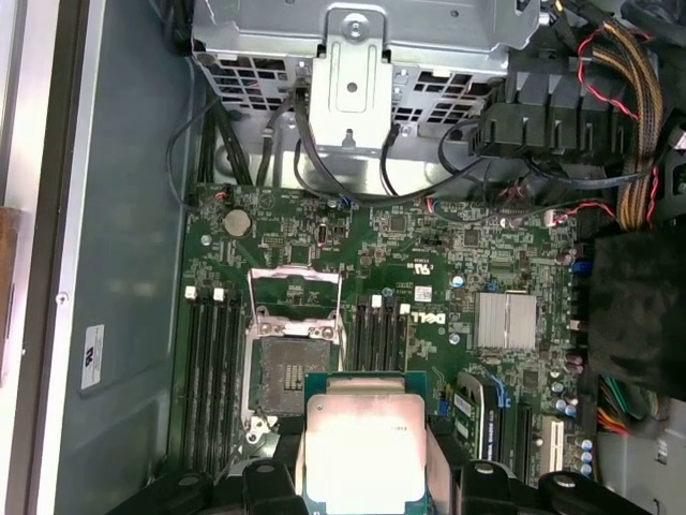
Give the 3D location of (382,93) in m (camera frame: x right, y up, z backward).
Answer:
(0.025, 0.100, -0.252)

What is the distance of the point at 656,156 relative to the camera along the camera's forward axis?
0.244 metres

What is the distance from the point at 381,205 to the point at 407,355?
0.115 meters

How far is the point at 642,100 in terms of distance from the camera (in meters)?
0.241

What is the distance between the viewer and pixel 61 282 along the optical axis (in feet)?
0.567

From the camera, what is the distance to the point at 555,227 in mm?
334

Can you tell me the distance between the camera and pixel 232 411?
1.040ft

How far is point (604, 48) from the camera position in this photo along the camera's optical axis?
24.8cm

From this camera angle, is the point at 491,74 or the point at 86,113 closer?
the point at 86,113

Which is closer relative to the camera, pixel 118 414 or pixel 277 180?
pixel 118 414

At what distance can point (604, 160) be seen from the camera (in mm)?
279

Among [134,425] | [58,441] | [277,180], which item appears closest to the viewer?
[58,441]

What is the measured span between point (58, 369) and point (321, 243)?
185mm

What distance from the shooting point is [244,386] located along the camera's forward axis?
0.317 metres

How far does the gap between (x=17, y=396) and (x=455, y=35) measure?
289 millimetres

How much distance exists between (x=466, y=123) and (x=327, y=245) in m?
0.142

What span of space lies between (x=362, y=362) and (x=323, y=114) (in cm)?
17.8

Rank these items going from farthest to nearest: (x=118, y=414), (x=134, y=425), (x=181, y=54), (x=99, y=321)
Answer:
(x=181, y=54)
(x=134, y=425)
(x=118, y=414)
(x=99, y=321)

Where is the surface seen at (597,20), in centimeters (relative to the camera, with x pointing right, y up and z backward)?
(14.5, 13.6, -23.7)

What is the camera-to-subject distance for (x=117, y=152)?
215 millimetres

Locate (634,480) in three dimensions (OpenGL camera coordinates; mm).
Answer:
(204, -152, -292)

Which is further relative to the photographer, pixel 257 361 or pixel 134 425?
pixel 257 361

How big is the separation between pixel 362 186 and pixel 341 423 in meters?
0.231
